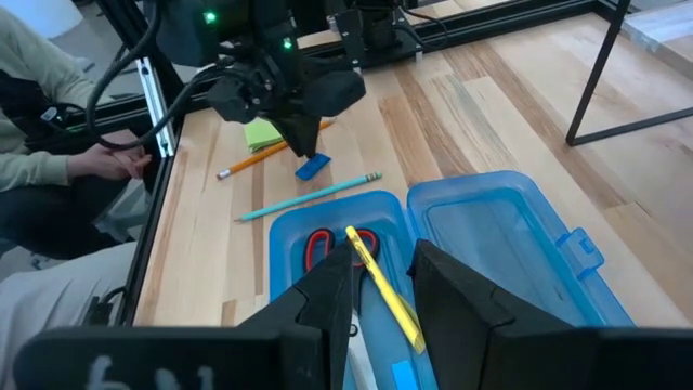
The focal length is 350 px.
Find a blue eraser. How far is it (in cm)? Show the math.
Position in the image: (318, 161)
Edges: (299, 178), (324, 155)
Size in pixels = √((324 - 299)² + (178 - 155)²) = 34 px
Real size ≈ 4.7 cm
Depth = focal length · real size / size in pixels = 350 · 4.7 / 34 = 48.4 cm
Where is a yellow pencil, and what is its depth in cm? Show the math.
Position in the image: (397, 307)
Edges: (345, 229), (424, 349)
Size in pixels = √((424 - 345)² + (349 - 229)²) = 144 px
Real size ≈ 13.7 cm
Depth = focal length · real size / size in pixels = 350 · 13.7 / 144 = 33.3 cm
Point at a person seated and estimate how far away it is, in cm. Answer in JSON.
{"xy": [59, 189], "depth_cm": 64.4}
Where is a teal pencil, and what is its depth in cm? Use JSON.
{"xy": [376, 174], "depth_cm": 43.7}
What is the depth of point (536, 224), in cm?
35.0
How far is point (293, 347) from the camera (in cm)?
3.7
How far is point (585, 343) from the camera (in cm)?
3.8
